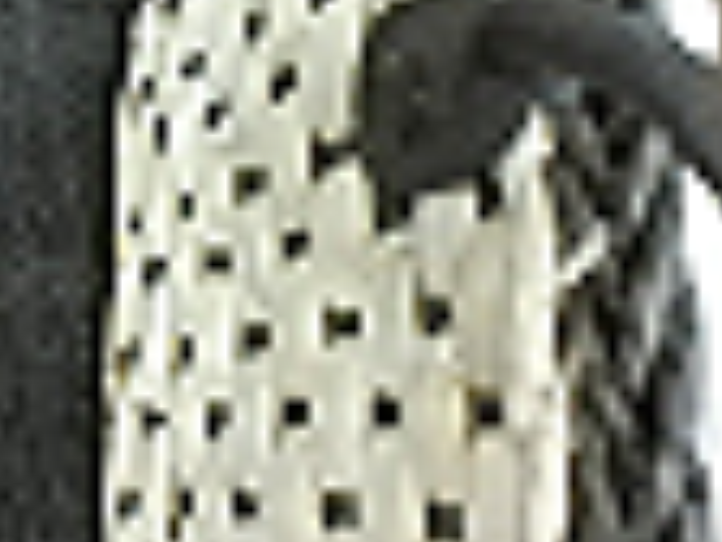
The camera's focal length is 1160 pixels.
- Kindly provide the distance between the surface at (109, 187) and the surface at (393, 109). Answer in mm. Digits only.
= 128
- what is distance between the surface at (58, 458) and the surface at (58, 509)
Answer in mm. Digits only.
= 12
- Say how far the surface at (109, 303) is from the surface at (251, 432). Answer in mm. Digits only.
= 80
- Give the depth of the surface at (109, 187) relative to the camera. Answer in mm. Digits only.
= 291
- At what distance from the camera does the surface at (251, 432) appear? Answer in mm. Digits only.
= 220
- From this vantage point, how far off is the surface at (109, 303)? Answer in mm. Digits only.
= 284
